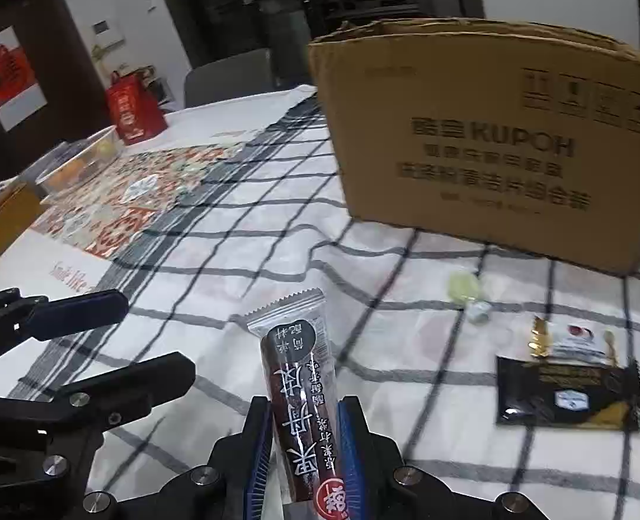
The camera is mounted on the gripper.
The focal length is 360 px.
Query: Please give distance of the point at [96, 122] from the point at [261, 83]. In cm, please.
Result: 175.5 cm.
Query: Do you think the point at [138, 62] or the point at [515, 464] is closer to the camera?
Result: The point at [515, 464].
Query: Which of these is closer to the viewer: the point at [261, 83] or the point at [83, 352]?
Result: The point at [83, 352].
